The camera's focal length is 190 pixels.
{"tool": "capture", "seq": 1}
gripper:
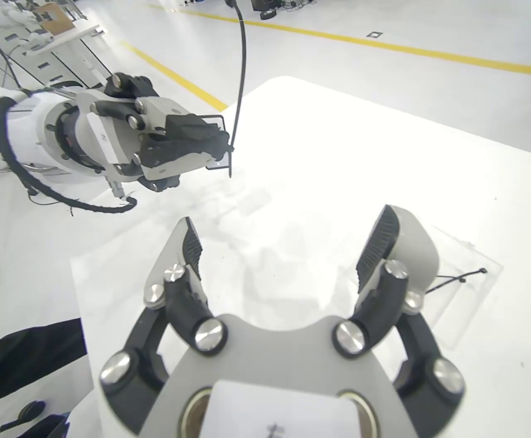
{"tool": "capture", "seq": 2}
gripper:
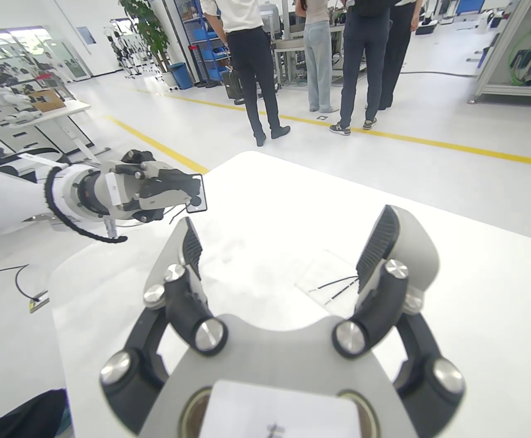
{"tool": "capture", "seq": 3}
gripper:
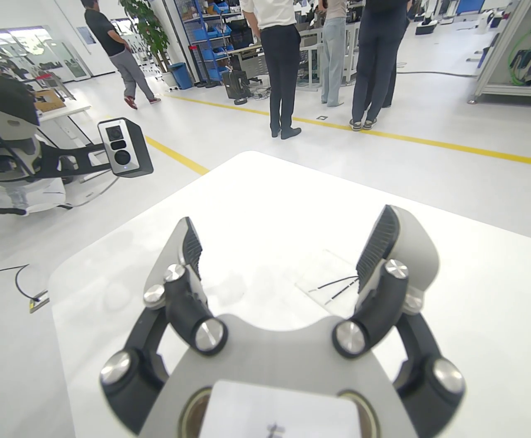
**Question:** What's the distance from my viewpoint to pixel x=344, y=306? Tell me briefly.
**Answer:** The camera is 11.1 in from pixel x=344, y=306.

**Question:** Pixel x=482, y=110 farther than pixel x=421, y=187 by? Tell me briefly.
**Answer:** 26.3 in, approximately.

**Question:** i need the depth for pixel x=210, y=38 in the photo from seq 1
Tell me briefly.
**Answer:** It's 108.0 in away.

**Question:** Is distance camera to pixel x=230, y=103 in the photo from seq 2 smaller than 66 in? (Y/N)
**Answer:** N

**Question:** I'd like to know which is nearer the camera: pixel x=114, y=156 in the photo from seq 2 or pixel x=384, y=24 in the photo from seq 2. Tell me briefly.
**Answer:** I'd say pixel x=384, y=24 in the photo from seq 2.

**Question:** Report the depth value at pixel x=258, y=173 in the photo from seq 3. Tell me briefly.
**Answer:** I'd say 22.9 in.

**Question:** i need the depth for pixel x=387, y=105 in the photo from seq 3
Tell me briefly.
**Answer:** It's 93.8 in away.

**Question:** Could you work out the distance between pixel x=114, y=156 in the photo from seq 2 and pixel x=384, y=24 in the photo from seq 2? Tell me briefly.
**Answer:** Around 129.6 in, point to point.

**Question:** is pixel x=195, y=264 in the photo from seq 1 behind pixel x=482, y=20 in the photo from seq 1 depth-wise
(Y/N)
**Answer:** N

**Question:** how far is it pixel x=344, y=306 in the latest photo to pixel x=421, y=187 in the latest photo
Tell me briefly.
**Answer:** Somewhere around 57.8 in.

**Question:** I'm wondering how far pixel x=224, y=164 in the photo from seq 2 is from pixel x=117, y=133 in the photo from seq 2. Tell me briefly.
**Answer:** It's about 144.0 in.

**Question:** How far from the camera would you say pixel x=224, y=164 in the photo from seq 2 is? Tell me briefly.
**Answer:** Around 25.5 in.

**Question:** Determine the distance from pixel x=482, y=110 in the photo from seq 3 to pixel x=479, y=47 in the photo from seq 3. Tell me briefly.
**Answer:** It's about 111.5 in.

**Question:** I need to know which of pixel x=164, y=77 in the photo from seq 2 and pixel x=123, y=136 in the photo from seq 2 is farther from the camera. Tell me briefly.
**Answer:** I'd go with pixel x=164, y=77 in the photo from seq 2.

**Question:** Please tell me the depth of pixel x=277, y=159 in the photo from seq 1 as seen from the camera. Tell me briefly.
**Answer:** Roughly 13.9 in.

